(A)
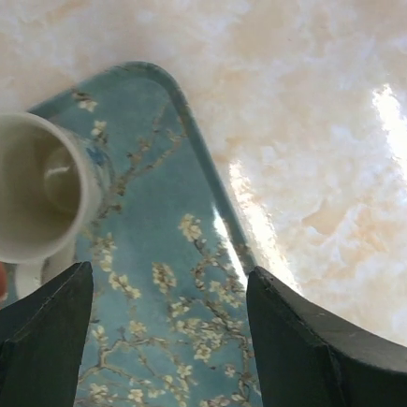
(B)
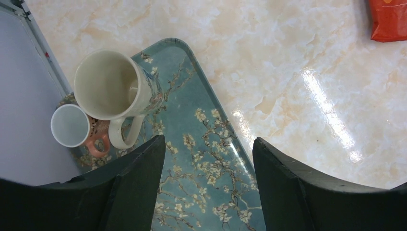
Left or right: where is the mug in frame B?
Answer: left
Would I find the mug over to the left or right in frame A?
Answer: left
